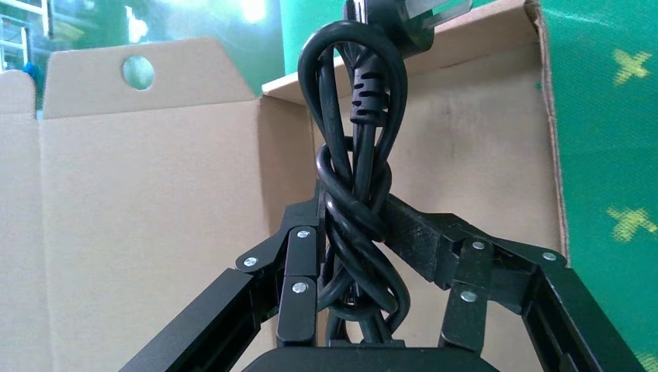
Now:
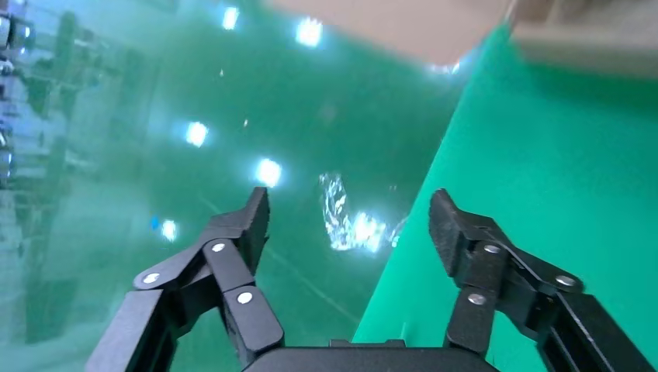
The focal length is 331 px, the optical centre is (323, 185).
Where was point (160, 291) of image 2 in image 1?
on the gripper
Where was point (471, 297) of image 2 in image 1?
on the gripper
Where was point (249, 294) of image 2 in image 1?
on the gripper
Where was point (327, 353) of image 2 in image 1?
on the gripper
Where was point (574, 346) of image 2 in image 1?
on the gripper
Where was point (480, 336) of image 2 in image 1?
on the gripper
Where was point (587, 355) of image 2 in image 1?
on the gripper
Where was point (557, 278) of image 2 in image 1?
on the gripper
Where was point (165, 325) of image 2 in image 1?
on the gripper
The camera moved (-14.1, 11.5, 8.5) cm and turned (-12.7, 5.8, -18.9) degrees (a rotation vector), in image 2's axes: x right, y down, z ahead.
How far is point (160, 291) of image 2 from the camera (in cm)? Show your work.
In image 1: it moves with the camera, so can't triangulate
Depth by eye ≈ 9.1 cm
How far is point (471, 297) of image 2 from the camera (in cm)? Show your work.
In image 1: it moves with the camera, so can't triangulate
Depth by eye ≈ 9.0 cm
